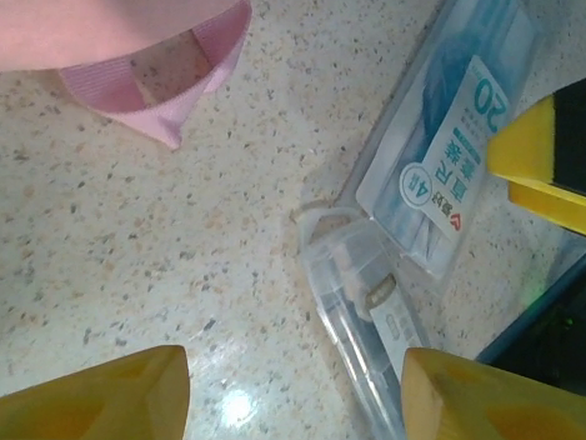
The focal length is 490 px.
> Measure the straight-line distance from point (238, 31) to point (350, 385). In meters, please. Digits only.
0.164
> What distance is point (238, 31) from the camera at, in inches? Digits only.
7.2
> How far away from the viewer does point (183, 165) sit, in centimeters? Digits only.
18.2
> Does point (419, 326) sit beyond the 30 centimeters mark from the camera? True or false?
False
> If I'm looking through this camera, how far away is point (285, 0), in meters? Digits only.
0.213
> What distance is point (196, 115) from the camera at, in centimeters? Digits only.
18.6
